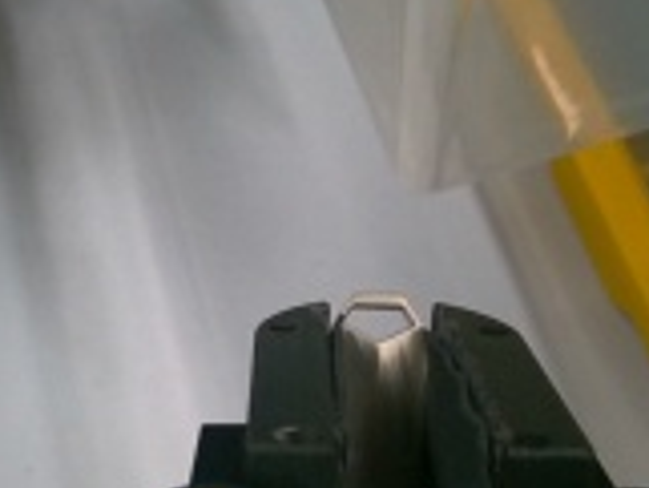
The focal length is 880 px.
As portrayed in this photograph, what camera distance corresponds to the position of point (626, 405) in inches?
10.16

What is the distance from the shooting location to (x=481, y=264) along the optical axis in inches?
10.95

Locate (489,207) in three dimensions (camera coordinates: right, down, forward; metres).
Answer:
(0.053, -0.011, 0.286)

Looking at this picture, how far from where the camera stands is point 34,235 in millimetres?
287

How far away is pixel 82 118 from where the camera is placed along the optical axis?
30.6 centimetres

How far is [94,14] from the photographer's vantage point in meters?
0.324

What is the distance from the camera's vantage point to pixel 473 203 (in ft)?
0.941

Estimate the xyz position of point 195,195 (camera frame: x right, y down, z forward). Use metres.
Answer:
(-0.043, -0.016, 0.292)

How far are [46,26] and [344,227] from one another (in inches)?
5.36

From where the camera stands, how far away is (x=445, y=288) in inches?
10.84

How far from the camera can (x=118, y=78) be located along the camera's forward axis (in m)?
0.312

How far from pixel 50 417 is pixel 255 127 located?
0.117 metres

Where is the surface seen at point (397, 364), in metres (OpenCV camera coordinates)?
(0.007, 0.013, 0.091)

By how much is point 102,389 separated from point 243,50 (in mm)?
129

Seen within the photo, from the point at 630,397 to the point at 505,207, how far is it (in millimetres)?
70

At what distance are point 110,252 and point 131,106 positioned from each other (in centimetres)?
5.5

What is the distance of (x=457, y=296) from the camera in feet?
0.899

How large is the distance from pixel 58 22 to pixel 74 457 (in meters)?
0.161
